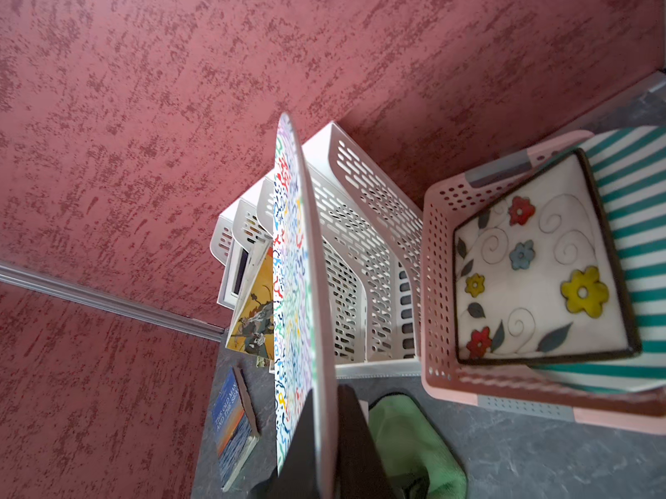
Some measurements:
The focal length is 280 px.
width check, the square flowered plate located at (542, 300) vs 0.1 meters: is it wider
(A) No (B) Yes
B

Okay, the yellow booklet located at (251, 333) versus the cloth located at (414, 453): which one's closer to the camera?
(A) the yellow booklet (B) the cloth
B

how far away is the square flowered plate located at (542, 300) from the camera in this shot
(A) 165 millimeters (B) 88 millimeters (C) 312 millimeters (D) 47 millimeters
C

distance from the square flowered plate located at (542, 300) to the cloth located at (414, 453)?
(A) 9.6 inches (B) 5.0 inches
A

